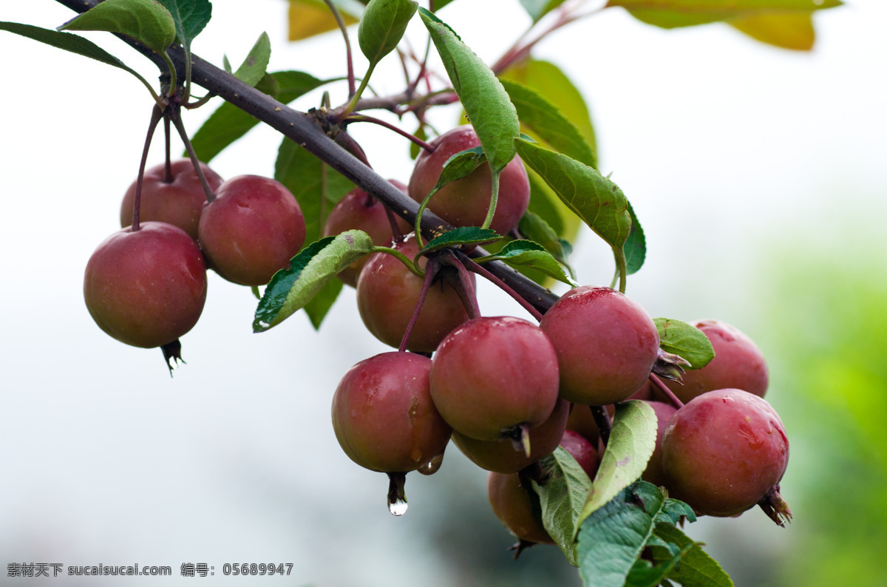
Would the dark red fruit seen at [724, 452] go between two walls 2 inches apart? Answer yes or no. Yes
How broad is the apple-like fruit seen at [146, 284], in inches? 1.2
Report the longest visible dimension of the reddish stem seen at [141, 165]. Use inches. 1.3
